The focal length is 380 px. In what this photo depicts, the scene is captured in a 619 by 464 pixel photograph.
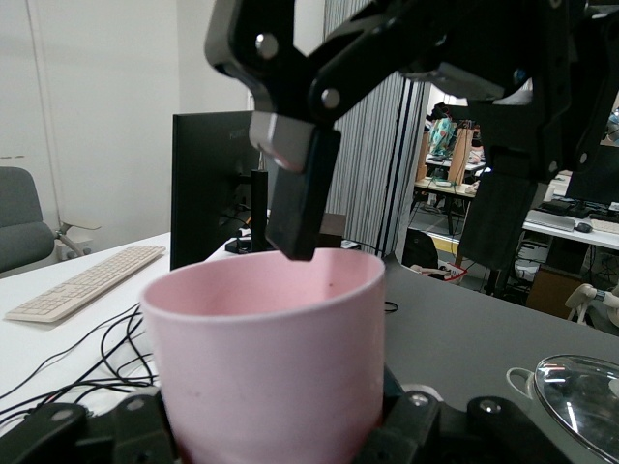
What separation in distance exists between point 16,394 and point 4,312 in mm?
304

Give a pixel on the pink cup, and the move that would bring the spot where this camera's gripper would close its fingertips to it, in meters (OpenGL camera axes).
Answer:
[265, 357], offset (0.000, 0.036, 0.084)

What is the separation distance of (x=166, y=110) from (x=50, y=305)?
1.907 metres

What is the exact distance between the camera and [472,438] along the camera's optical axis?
0.309 ft

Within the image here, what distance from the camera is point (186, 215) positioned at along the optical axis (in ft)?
2.396

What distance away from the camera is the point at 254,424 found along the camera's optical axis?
0.085 m

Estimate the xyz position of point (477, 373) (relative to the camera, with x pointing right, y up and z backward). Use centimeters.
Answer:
(34.2, -28.6, -77.3)

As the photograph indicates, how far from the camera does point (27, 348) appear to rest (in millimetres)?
732

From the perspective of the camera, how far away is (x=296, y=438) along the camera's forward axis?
88 millimetres

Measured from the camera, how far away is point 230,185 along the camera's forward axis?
0.916m

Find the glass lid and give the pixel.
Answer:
(579,387)

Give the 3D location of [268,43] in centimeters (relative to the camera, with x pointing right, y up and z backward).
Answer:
(-1.2, 5.2, -10.2)

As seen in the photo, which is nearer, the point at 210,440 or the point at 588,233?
the point at 210,440

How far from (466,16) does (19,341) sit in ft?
3.096

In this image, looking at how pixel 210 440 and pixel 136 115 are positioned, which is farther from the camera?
pixel 136 115

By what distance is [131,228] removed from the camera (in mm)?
2423

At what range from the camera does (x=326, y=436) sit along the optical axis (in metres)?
0.091

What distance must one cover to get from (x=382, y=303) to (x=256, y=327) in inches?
1.45
